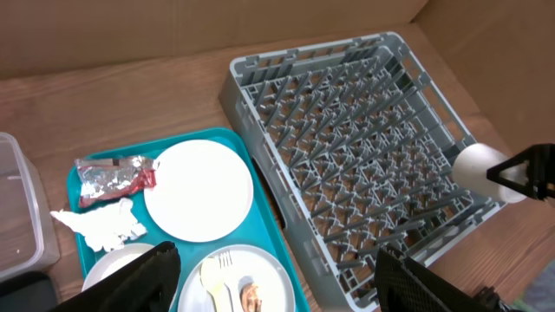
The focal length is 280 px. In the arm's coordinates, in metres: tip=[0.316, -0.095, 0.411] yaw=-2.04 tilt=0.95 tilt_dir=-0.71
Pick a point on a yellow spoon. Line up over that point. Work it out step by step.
Yellow spoon: at (212, 277)
Going straight down, the gripper lands at: (195, 284)
Gap right in the picture: about 0.025 m
Gap up in the picture: about 0.010 m
Picture right, in the arm's axes = (cos(yaw), sin(yaw)) = (cos(-2.04), sin(-2.04)) = (-0.452, -0.892)
Picture up, in the arm's axes = (-sin(yaw), cos(yaw)) = (0.892, -0.452)
Move = gap right * picture right + gap up * picture up = 0.025 * (-0.452, -0.892) + 0.010 * (0.892, -0.452) = (-0.002, -0.027) m
New position = tip + move = (0.316, -0.095) + (-0.002, -0.027) = (0.314, -0.122) m
Length of the move = sqrt((-0.002)^2 + (-0.027)^2) = 0.027 m
Lined up before moving (within 0.02 m)? 0.027 >= 0.02, so no
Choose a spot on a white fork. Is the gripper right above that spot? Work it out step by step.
White fork: at (226, 263)
Going straight down, the gripper lands at: (195, 284)
Gap right in the picture: about 0.046 m
Gap up in the picture: about 0.033 m
Picture right, in the arm's axes = (cos(yaw), sin(yaw)) = (cos(-2.04), sin(-2.04)) = (-0.452, -0.892)
Picture up, in the arm's axes = (-sin(yaw), cos(yaw)) = (0.892, -0.452)
Move = gap right * picture right + gap up * picture up = 0.046 * (-0.452, -0.892) + 0.033 * (0.892, -0.452) = (0.009, -0.056) m
New position = tip + move = (0.316, -0.095) + (0.009, -0.056) = (0.325, -0.151) m
Length of the move = sqrt(0.009^2 + (-0.056)^2) = 0.057 m
Lined up (within 0.02 m)? 0.057 >= 0.02, so no
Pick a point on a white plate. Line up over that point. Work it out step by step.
White plate: at (199, 198)
Going straight down, the gripper lands at: (195, 284)
Gap right in the picture: about -0.011 m
Gap up in the picture: about 0.141 m
Picture right, in the arm's axes = (cos(yaw), sin(yaw)) = (cos(-2.04), sin(-2.04)) = (-0.452, -0.892)
Picture up, in the arm's axes = (-sin(yaw), cos(yaw)) = (0.892, -0.452)
Move = gap right * picture right + gap up * picture up = -0.011 * (-0.452, -0.892) + 0.141 * (0.892, -0.452) = (0.131, -0.054) m
New position = tip + move = (0.316, -0.095) + (0.131, -0.054) = (0.447, -0.149) m
Length of the move = sqrt(0.131^2 + (-0.054)^2) = 0.142 m
Lined up before moving (within 0.02 m)? 0.142 >= 0.02, so no
